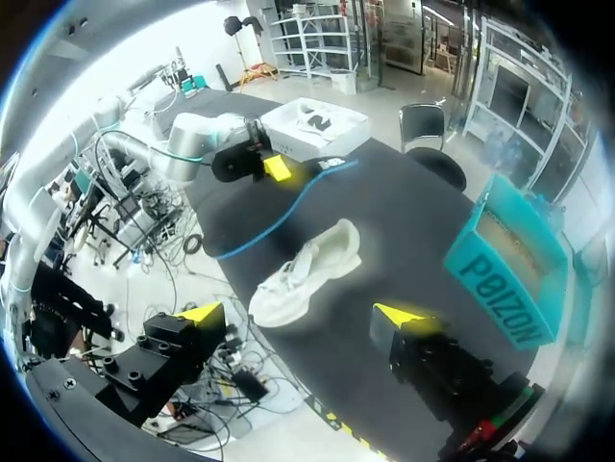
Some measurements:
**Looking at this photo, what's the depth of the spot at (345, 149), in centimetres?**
Its depth is about 63.5 cm.

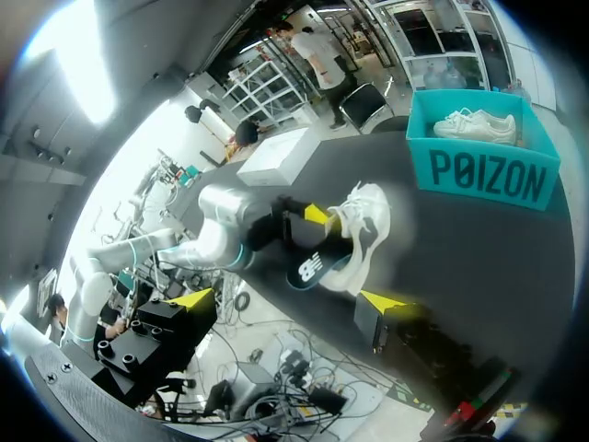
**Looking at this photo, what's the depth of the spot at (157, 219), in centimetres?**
Its depth is about 370.0 cm.

